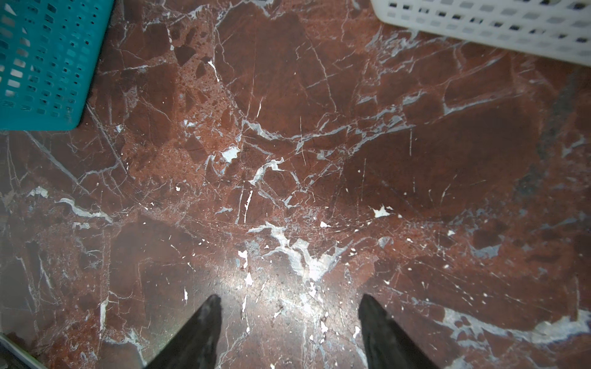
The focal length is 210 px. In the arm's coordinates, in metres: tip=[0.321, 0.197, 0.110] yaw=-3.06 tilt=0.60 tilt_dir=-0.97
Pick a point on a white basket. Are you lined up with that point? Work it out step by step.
White basket: pixel (532, 17)
Where the gripper would land, going straight down: (322, 249)
Error right in the picture ≈ 0.127 m
Error up in the picture ≈ 0.139 m
Picture right, in the arm's axes = (cos(yaw), sin(yaw)) = (cos(-3.06), sin(-3.06)) = (-0.997, -0.082)
Picture up, in the arm's axes = (-sin(yaw), cos(yaw)) = (0.082, -0.997)
Move = error right · picture right + error up · picture up = 0.127 · (-0.997, -0.082) + 0.139 · (0.082, -0.997) = (-0.115, -0.149) m
Target = tip + move = (0.321, 0.197) + (-0.115, -0.149) = (0.206, 0.048) m
Distance to move = √((-0.115)² + (-0.149)²) = 0.188 m
Lined up (within 0.02 m)? 0.188 ≥ 0.02, so no
